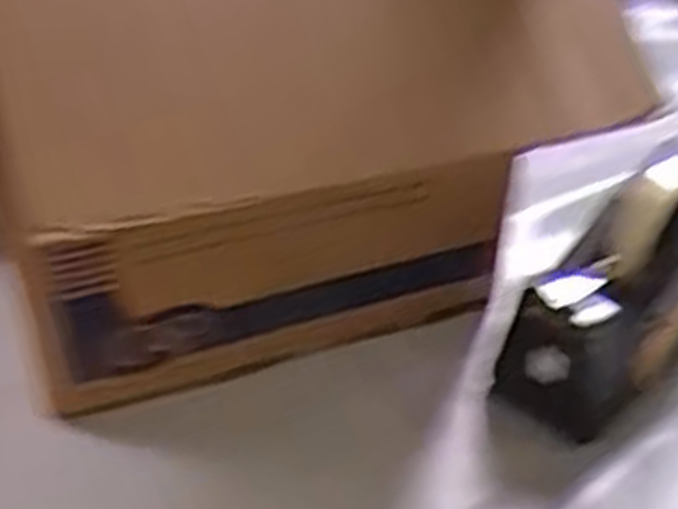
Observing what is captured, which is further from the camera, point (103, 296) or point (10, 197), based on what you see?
point (10, 197)

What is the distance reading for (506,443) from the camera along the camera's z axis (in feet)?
2.079

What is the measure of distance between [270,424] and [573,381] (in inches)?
7.09

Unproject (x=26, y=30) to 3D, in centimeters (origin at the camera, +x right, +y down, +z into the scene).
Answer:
(-14.6, -10.6, 54.9)

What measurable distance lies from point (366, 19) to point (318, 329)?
0.609 feet

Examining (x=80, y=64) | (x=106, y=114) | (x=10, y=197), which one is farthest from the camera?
(x=10, y=197)

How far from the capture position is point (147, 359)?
0.645 meters

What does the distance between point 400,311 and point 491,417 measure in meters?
0.087

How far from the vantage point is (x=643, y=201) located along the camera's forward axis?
0.625m

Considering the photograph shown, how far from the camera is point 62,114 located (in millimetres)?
643

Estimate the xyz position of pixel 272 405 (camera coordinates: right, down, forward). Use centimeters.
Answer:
(-3.8, 8.9, 68.1)

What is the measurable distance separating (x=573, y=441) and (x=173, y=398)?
0.750 feet

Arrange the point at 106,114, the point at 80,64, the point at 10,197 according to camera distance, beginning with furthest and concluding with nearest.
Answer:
1. the point at 10,197
2. the point at 106,114
3. the point at 80,64

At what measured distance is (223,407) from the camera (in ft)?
2.221

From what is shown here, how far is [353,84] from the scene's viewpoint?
26.38 inches

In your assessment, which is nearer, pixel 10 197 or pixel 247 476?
pixel 247 476

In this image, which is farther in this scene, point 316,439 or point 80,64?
point 316,439

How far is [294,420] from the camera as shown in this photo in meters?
0.683

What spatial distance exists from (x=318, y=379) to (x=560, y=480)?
0.157m

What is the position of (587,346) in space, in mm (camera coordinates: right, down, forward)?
(135, 50, 611)

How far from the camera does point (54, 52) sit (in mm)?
574

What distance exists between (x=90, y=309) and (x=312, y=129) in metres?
0.176

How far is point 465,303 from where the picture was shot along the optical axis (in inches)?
27.84
